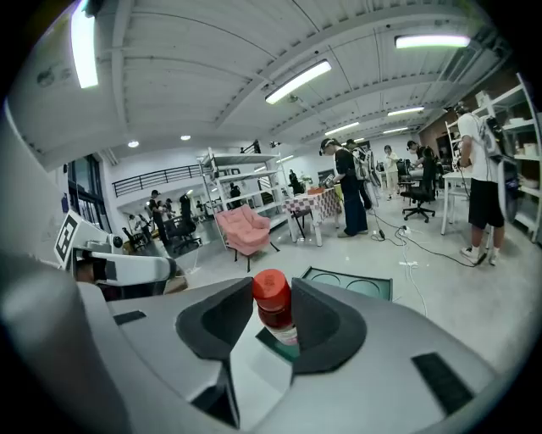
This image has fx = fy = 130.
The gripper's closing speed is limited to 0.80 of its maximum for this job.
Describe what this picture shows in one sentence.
A fisheye view from a gripper shows a red-topped object between its dark jaws, with a pink armchair, shelves, tables and several people in a bright, white-ceilinged workspace behind it.

checking depth order, the spot at (x=243, y=125) or the spot at (x=334, y=241) nearer the camera? Answer in a sentence.
Of the spot at (x=243, y=125) and the spot at (x=334, y=241), the lower depth value goes to the spot at (x=334, y=241).

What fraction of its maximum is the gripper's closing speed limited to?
0.80 of its maximum

Find the depth of the spot at (x=251, y=273). I need it in meters. Answer in a sentence.
The photo places the spot at (x=251, y=273) at a depth of 1.70 m.

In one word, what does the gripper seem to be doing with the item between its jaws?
Grasping

Along the viewing direction, how far away is the spot at (x=351, y=285) in meters? Answer in a sentence.
The distance from the camera to the spot at (x=351, y=285) comes out to 0.28 m.

